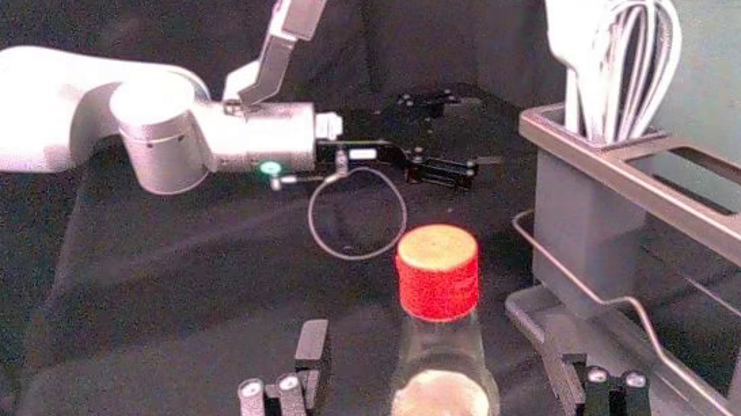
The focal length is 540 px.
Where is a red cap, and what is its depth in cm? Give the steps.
Pixel: (436, 258)
Edge pixels: (437, 225), (437, 320)
Span in the image = 320 - 225 = 95 px
Actual span ~ 3.4 cm
Distance = focal length * actual span / span in the image = 540 * 3.4 / 95 = 19.3 cm
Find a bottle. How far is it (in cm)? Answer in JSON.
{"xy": [443, 390], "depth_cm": 19.3}
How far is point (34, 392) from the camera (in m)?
0.36
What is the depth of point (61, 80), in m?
0.40
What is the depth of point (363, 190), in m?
0.58
